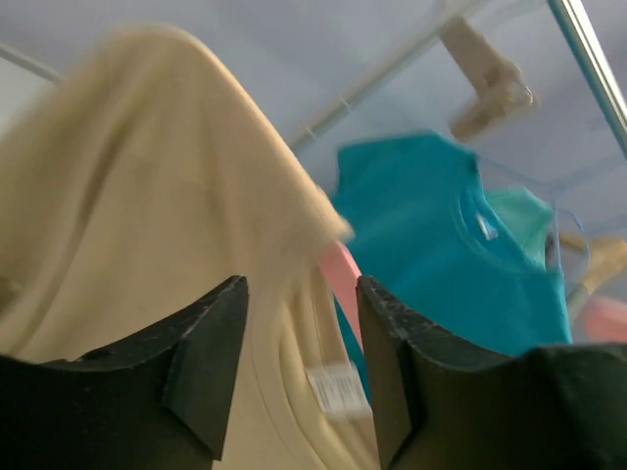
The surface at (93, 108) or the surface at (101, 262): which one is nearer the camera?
The surface at (93, 108)
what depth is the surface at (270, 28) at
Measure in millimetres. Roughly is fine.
Roughly 574 millimeters
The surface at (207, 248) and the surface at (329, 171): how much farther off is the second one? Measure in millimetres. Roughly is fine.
Roughly 714 millimeters
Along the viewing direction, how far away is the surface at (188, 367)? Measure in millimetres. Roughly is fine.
Roughly 83 millimeters
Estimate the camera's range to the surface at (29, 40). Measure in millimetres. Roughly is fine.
Roughly 503 millimeters
